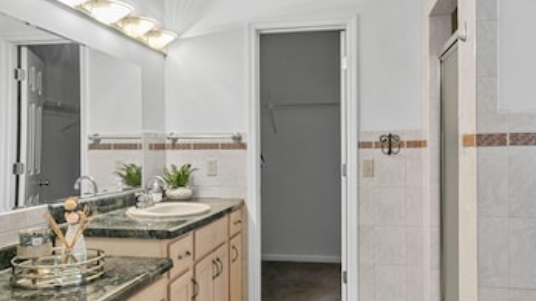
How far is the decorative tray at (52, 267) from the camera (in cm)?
142.2
